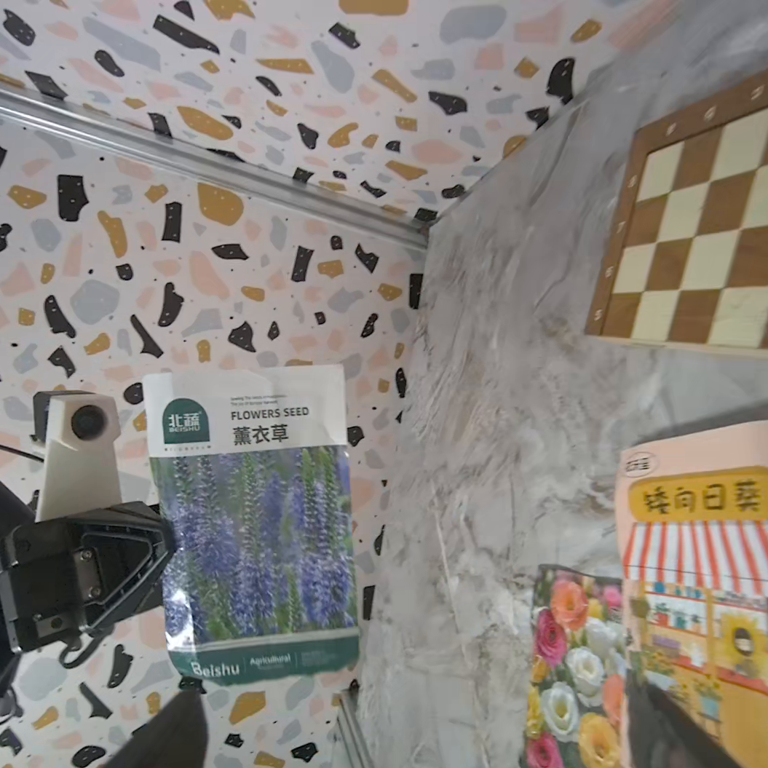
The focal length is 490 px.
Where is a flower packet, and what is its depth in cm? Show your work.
Location: (246, 432)
Edges: (174, 530), (349, 519)
Size in pixels = sqrt((349 - 174)^2 + (530 - 519)^2) = 175 px
Physical size ≈ 9.5 cm
Distance from the camera = focal length * physical size / size in pixels = 490 * 9.5 / 175 = 26.6 cm
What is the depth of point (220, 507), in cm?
26.4
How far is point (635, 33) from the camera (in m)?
0.384
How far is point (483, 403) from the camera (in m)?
0.500
